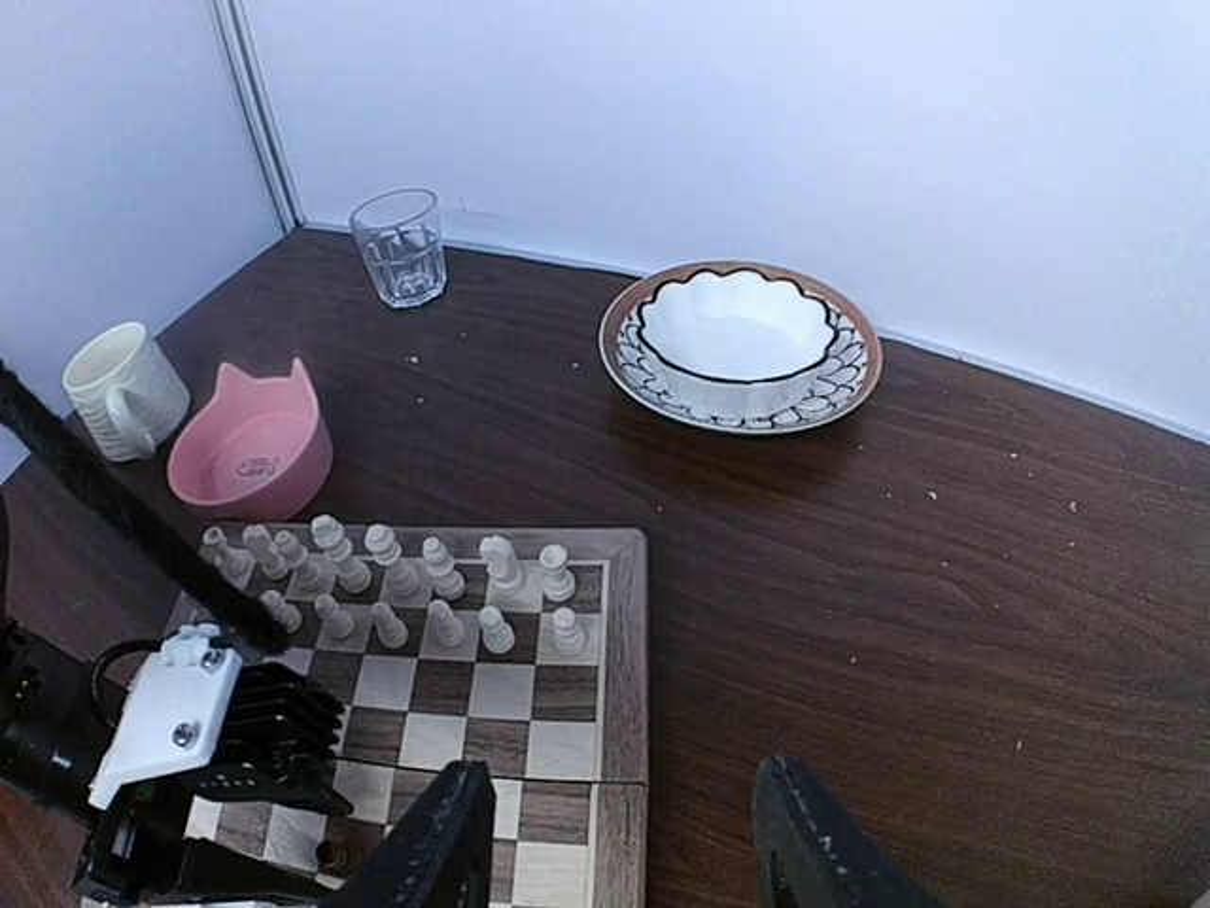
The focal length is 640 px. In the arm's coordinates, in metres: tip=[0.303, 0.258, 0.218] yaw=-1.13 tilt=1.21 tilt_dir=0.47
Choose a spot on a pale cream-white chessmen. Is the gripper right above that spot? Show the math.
Pale cream-white chessmen: pixel (439, 562)
Where the gripper would land: (657, 902)
Error right in the image ≈ -0.101 m
Error up in the image ≈ 0.152 m
Image right, in the arm's axes = (cos(yaw), sin(yaw)) = (cos(-1.13), sin(-1.13)) = (0.427, -0.904)
Image up, in the arm's axes = (-sin(yaw), cos(yaw)) = (0.904, 0.427)
Move = error right × image right + error up × image up = -0.101 × (0.427, -0.904) + 0.152 × (0.904, 0.427) = (0.094, 0.156) m
New position = tip + move = (0.303, 0.258) + (0.094, 0.156) = (0.397, 0.414) m
Distance to move = √(0.094² + 0.156²) = 0.182 m
Lined up (within 0.02 m)? 0.182 ≥ 0.02, so no
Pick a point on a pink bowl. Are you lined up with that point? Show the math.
Pink bowl: pixel (250, 458)
Where the gripper would land: (657, 902)
Error right in the image ≈ -0.292 m
Error up in the image ≈ 0.276 m
Image right, in the arm's axes = (cos(yaw), sin(yaw)) = (cos(-1.13), sin(-1.13)) = (0.427, -0.904)
Image up, in the arm's axes = (-sin(yaw), cos(yaw)) = (0.904, 0.427)
Move = error right × image right + error up × image up = -0.292 × (0.427, -0.904) + 0.276 × (0.904, 0.427) = (0.125, 0.382) m
New position = tip + move = (0.303, 0.258) + (0.125, 0.382) = (0.428, 0.640) m
Distance to move = √(0.125² + 0.382²) = 0.402 m
Lined up (within 0.02 m)? 0.402 ≥ 0.02, so no
